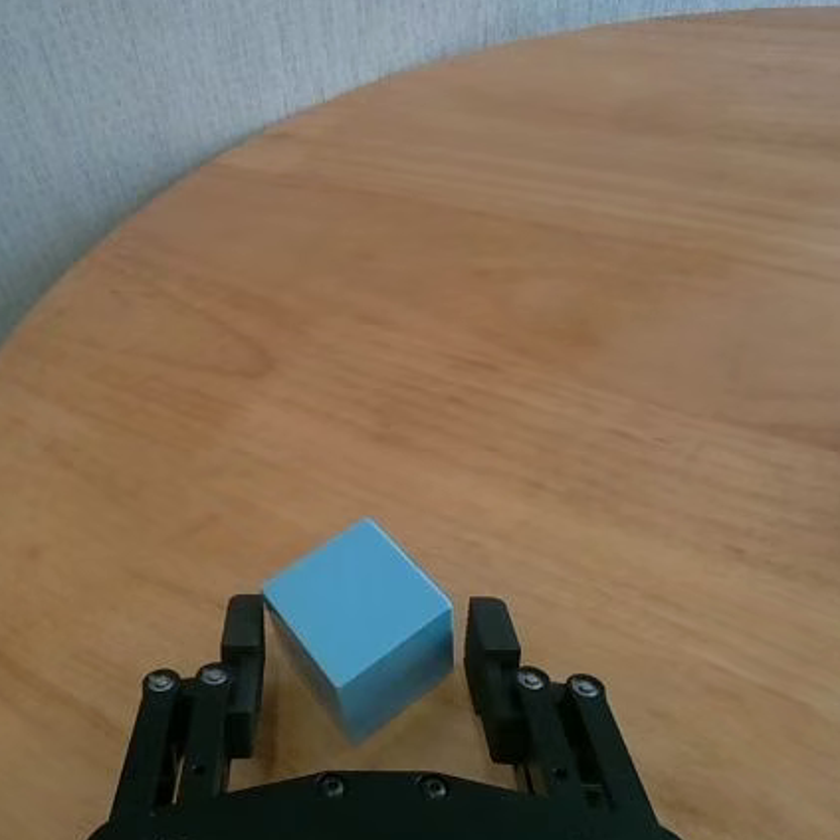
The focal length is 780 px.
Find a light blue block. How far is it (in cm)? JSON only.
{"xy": [363, 619], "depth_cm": 15.8}
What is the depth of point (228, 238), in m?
0.32
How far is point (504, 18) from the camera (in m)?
0.42
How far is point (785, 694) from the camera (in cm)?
16.7
